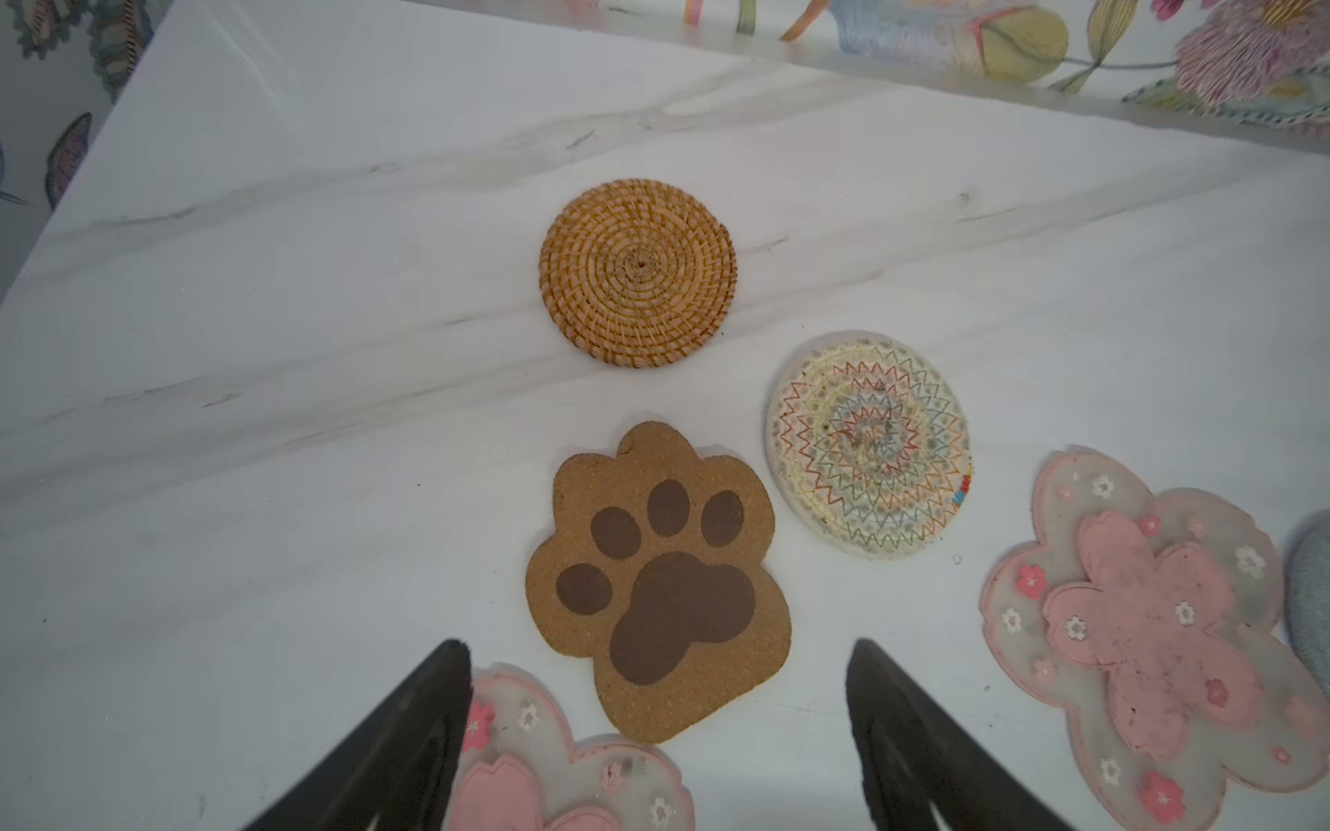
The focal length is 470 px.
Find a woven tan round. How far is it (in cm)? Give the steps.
Position in the image: (639, 269)
Edges: (554, 223), (720, 322)
Size in the image = √((720 − 554)² + (322 − 223)²) = 193 px
Real size ≈ 10.6 cm
Depth = focal length × real size / size in the image = 470 × 10.6 / 193 = 25.8 cm
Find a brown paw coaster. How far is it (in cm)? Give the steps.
Position in the image: (653, 595)
Edges: (547, 641), (772, 507)
Size in the image = √((772 − 547)² + (641 − 507)²) = 262 px
Real size ≈ 11.7 cm
Depth = focal length × real size / size in the image = 470 × 11.7 / 262 = 21.0 cm
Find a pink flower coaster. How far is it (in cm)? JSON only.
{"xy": [1133, 607], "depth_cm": 22.3}
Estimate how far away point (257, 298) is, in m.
0.24
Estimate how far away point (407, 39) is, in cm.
29.5
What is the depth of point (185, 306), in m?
0.24
